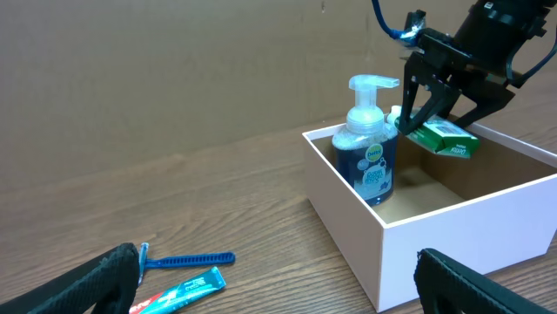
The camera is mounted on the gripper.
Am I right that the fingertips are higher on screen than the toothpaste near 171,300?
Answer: Yes.
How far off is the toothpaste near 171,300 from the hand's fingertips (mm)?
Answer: 234 millimeters.
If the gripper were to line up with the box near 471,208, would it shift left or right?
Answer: Right.
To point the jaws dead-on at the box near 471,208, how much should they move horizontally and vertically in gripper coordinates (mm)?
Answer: Right by 147 millimeters, then down by 57 millimeters.
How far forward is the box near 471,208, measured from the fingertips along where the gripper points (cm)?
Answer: 10.5 centimeters.
